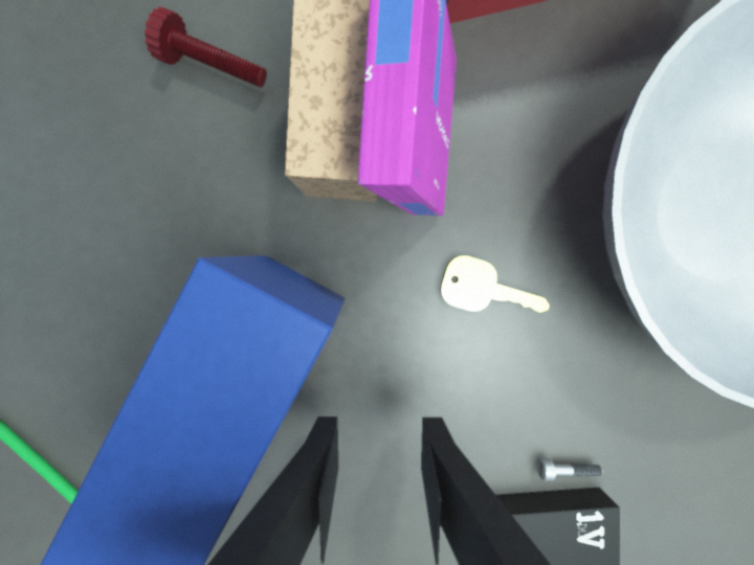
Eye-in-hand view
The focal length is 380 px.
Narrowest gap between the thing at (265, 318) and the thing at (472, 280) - 4.4 cm
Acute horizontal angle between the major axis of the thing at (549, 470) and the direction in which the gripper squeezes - 2 degrees
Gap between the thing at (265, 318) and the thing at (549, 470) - 11.8 cm
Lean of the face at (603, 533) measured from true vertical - 90 degrees
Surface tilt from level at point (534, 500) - 90 degrees
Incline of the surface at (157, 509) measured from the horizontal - 0 degrees
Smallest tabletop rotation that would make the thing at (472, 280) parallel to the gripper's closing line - 17 degrees
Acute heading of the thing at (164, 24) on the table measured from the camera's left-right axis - 22 degrees
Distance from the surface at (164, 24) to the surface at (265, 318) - 12.9 cm
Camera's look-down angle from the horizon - 85 degrees
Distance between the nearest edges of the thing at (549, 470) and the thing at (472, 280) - 7.0 cm
